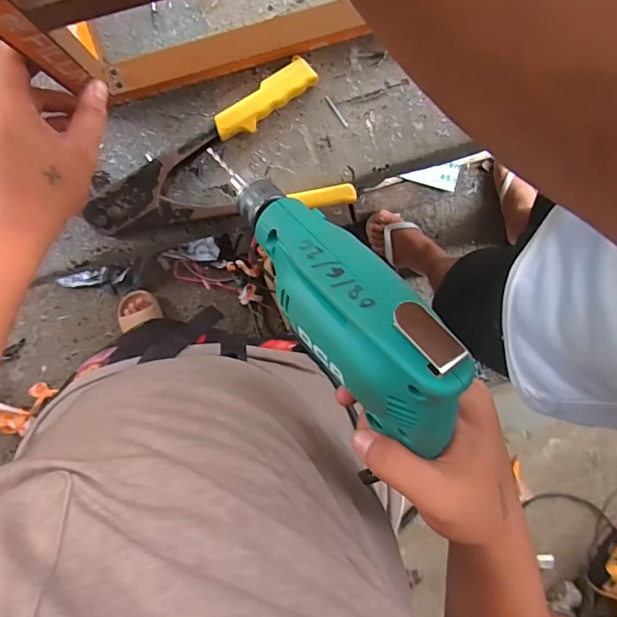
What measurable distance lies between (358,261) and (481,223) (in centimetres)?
115.3

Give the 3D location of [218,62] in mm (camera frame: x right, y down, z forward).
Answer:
(-81, -220, 411)

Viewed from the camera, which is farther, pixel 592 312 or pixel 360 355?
pixel 592 312

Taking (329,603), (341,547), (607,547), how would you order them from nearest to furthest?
1. (329,603)
2. (341,547)
3. (607,547)

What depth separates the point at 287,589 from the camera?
0.198 metres

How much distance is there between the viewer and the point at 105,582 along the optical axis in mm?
182

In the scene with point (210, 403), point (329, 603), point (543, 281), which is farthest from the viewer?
point (543, 281)

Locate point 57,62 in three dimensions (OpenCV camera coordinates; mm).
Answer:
(-173, -170, 316)

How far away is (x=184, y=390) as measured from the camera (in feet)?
0.965

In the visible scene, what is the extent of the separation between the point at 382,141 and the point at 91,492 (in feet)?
1.247

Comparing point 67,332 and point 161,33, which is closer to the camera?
point 161,33

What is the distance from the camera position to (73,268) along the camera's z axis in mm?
442

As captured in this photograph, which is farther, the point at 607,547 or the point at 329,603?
the point at 607,547

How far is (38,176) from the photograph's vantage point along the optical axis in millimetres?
321

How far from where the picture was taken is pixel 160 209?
416mm

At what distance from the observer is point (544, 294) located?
507 mm

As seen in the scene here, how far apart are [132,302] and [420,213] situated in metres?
0.812

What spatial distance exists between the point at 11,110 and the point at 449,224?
1.182 metres

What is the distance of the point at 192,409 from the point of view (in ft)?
0.908

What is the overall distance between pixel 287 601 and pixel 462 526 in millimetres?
103

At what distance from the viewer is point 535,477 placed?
3.581 feet

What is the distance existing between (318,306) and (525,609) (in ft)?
0.750

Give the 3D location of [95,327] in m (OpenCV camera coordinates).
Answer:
(-0.568, 0.049, 1.220)
